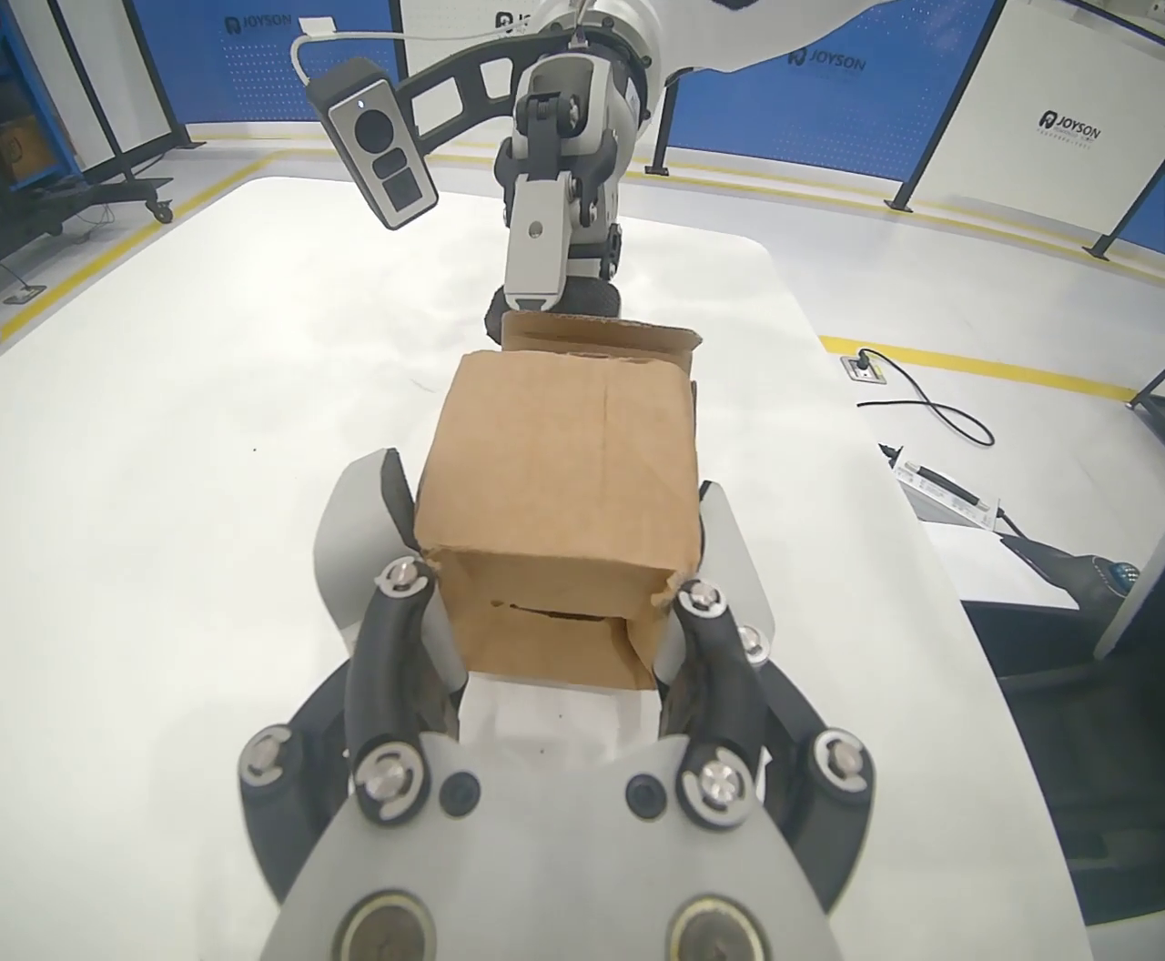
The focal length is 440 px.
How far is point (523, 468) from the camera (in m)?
0.11
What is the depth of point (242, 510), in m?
0.21
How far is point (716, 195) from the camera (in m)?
2.36
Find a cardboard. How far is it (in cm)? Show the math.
Pixel: (560, 495)
Endpoints: (421, 483), (698, 512)
Size in the image = sqrt((698 - 421)**2 + (512 - 483)**2) = 279 px
Actual size ~ 6.6 cm
Depth = focal length * actual size / size in the image = 440 * 6.6 / 279 = 10.4 cm
